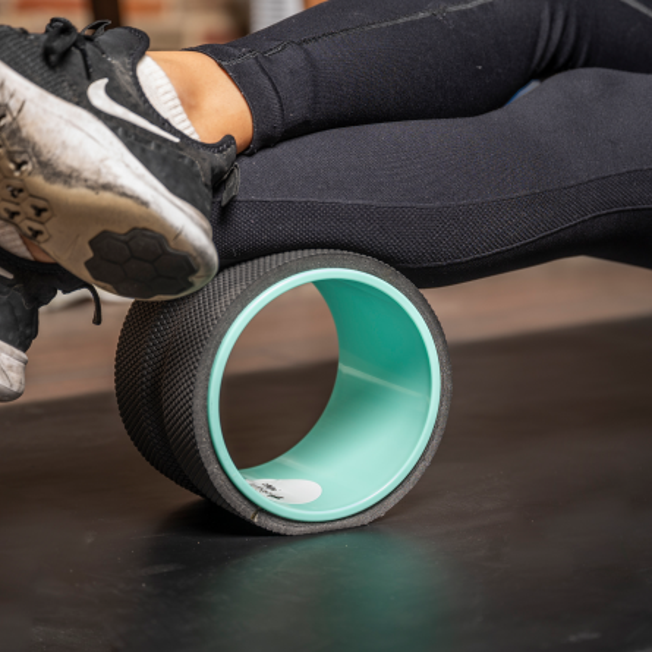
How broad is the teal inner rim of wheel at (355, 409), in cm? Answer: 13.7 centimetres
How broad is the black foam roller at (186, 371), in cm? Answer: 12.4 centimetres
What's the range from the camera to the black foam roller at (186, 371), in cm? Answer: 77.2 centimetres
